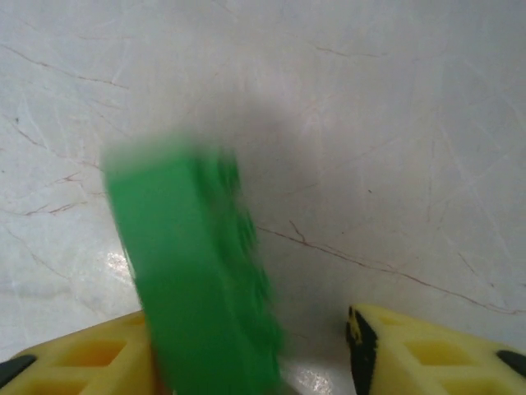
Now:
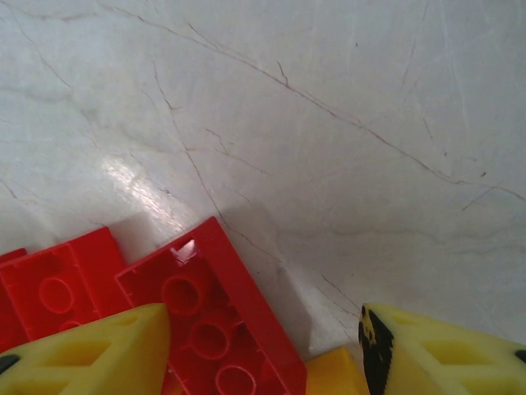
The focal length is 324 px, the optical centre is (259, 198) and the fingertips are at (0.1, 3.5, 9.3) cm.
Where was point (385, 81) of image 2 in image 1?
[408, 222]
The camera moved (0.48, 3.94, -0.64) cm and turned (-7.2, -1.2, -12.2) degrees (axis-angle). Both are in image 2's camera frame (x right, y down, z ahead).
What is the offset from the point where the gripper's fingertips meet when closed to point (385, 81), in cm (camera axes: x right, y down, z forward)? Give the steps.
In image 1: (408, 222)
Lens distortion: small
Without the rotation = (408, 222) rotated by (7.2, 1.2, 12.2) degrees = (411, 213)
Shift in y = 213 - 81 = 132 px
Pixels from centre = 213 - 198 = 15 px
Depth = (focal length * move down - pixels from centre * move ahead) / shift = (324 * 3.94 - 15 * (-0.64)) / 132 = (1276.56 - (-9.6)) / 132 = 1286.16 / 132 = 9.7 cm
Right of the camera = (x - centre x) * depth / focal length = (385 - 259) * 9.7 / 324 = 3.8 cm
Down from the camera = (y - centre y) * depth / focal length = (81 - 198) * 9.7 / 324 = -3.5 cm
Offset = (right, down, depth) - fingertips = (3.8, -3.5, 9.7) - (0.1, 3.5, 9.3) = (3.7, -7.0, 0.4) cm
If I closed now, would that point be between the fingertips? no
